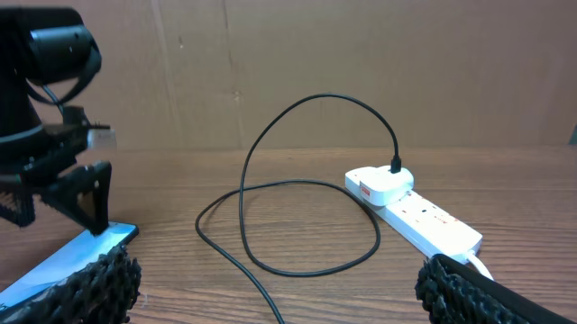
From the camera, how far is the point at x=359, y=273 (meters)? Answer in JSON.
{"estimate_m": 0.317}

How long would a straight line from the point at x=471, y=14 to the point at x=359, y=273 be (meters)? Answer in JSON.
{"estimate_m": 0.474}

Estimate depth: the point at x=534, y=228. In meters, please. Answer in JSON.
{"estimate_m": 0.360}

